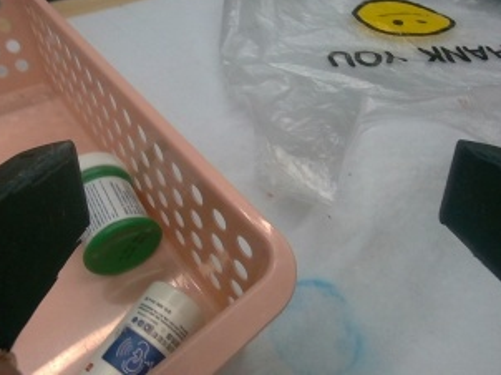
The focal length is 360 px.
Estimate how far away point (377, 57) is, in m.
0.356
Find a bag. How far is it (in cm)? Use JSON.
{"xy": [393, 68], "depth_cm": 34.4}
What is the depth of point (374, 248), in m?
0.209
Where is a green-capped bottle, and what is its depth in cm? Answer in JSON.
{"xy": [115, 221], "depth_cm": 16.7}
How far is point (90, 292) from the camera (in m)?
0.181
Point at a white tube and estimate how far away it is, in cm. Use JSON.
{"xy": [151, 326], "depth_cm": 14.2}
